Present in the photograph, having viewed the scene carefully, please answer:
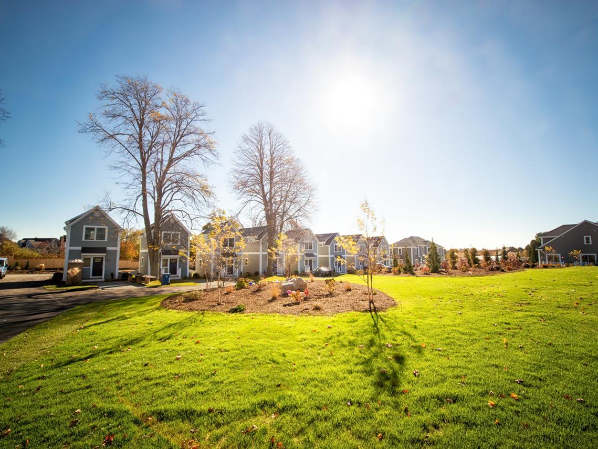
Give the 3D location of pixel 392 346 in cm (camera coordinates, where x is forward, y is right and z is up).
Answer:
(671, 249, -322)

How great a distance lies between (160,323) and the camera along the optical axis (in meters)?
10.1

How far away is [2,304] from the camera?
15.3 meters

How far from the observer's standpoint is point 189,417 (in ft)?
14.4

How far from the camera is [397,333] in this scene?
297 inches

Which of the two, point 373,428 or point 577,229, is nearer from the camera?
point 373,428

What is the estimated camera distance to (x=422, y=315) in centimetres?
906

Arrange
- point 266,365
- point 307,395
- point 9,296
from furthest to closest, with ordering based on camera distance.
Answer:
point 9,296
point 266,365
point 307,395

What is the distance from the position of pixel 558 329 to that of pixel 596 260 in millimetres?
38954

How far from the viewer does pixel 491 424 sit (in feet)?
12.8

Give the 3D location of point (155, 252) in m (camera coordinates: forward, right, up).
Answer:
(26.20, -14.33, -2.84)

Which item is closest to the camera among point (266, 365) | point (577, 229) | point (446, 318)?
point (266, 365)

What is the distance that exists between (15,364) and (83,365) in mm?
2070

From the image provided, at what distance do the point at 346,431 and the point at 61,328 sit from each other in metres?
11.6

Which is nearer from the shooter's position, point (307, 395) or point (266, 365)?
point (307, 395)

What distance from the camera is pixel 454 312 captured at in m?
9.22

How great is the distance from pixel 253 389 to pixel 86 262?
3366 cm

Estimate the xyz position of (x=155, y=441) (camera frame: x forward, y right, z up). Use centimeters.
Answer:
(390, -213, -323)

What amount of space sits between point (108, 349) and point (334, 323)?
6802mm

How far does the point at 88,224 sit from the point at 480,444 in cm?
3777

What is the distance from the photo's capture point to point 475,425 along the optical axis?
390 cm

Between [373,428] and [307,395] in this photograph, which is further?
[307,395]

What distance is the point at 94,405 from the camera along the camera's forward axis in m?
4.88
